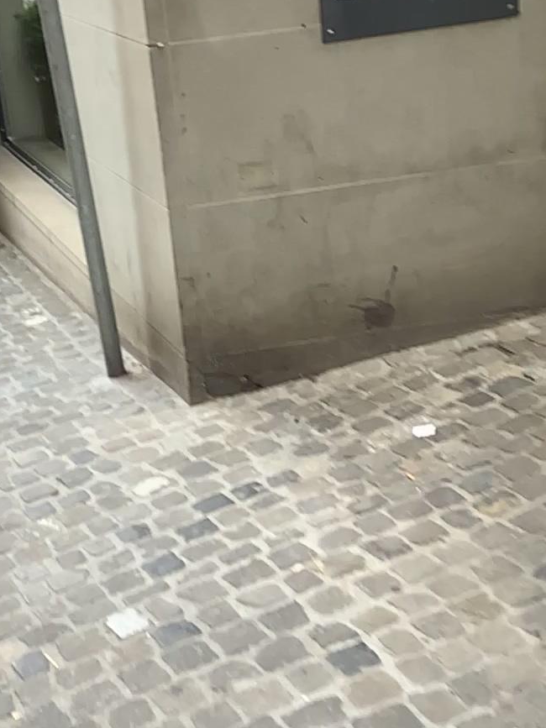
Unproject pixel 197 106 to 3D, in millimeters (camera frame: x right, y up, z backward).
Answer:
(-207, 711, -3679)

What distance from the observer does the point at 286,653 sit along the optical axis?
2692 millimetres

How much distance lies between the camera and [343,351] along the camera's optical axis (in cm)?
403

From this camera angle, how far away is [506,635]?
265cm

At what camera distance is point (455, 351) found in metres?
3.98

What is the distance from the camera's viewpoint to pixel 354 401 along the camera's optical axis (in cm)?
379

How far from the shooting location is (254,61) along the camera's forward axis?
12.0 feet

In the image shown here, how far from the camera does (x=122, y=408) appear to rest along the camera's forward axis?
402 cm

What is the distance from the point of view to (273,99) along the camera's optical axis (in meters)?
3.70

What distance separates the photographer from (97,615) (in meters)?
2.93
